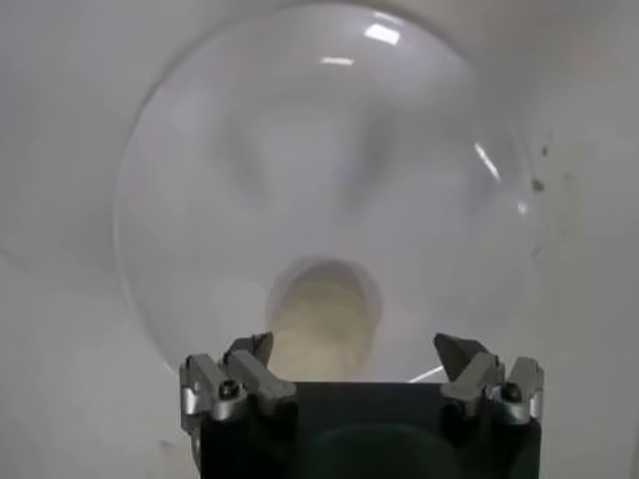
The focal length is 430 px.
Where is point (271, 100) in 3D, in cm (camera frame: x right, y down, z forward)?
(-3.7, -10.6, 32.7)

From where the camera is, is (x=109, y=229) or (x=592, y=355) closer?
(x=109, y=229)

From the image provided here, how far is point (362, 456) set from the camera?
125mm

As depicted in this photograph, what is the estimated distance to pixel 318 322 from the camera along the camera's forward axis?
1.114 feet

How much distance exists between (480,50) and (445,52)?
1.35 inches

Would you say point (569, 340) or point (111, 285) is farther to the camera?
point (569, 340)

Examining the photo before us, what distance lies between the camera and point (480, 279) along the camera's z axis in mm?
358

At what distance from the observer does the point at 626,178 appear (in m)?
0.38

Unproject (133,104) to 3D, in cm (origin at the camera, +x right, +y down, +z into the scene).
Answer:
(-13.9, -10.1, 32.3)

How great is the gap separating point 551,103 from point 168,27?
325 mm

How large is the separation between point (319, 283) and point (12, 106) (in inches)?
10.15

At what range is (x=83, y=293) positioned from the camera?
322mm

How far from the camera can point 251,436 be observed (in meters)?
0.14

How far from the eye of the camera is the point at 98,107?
320 millimetres

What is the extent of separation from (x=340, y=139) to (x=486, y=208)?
136mm

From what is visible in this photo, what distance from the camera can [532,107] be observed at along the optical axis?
0.37m

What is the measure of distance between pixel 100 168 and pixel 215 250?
0.10m

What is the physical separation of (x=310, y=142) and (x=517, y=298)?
220mm

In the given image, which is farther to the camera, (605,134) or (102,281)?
(605,134)

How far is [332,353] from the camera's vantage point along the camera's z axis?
0.34 m

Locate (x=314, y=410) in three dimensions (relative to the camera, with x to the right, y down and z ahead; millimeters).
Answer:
(-2, 60, 148)
